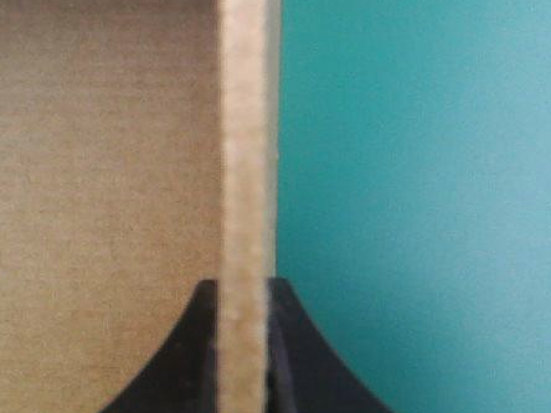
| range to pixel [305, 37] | 416 millimetres. |
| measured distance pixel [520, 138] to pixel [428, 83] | 63 millimetres. |
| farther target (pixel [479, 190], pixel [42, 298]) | Pixel [479, 190]. |
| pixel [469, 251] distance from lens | 330 millimetres. |
